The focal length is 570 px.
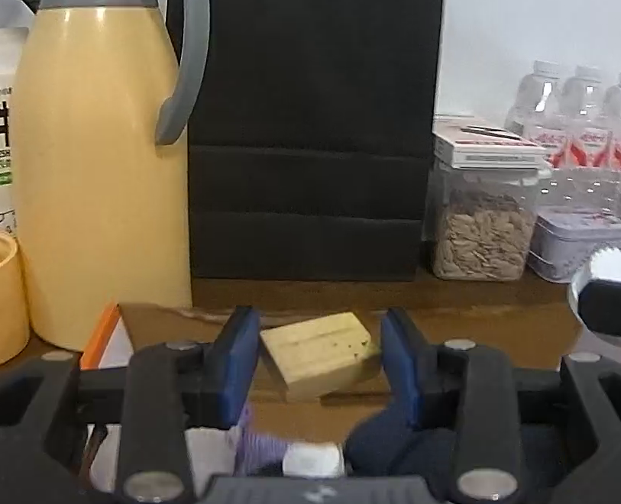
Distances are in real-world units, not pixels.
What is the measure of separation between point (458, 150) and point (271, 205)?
0.590ft

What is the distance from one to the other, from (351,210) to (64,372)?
46.0cm

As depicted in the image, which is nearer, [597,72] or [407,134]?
[407,134]

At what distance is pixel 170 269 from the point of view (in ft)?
1.399

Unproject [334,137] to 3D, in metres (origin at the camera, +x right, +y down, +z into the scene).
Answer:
(0.022, -0.105, 0.517)

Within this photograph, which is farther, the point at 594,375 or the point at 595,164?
the point at 595,164

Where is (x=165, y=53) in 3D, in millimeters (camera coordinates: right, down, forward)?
(-103, -137, 373)

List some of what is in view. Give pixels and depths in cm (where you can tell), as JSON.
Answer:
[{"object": "black paper bag", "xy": [312, 105], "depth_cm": 50.7}, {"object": "pale yellow block", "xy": [318, 351], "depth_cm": 15.3}, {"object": "yellow thermos jug", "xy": [101, 167], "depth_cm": 36.2}, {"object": "dark blue pouch", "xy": [389, 442]}, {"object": "seed container", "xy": [483, 217], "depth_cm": 54.1}, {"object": "cap", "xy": [620, 273], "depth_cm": 17.6}]

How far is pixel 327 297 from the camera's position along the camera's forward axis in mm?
534

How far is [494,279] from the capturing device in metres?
0.568

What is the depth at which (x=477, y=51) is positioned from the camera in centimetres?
60.5

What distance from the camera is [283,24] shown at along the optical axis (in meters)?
0.481

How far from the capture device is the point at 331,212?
54.0cm

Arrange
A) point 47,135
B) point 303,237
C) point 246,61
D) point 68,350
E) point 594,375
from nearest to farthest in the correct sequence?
point 594,375 → point 47,135 → point 68,350 → point 246,61 → point 303,237

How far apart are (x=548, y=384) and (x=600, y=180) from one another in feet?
2.025

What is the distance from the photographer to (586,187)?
62.3 centimetres

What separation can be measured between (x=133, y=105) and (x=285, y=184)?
0.653 feet

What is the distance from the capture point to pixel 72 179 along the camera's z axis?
36.0 cm
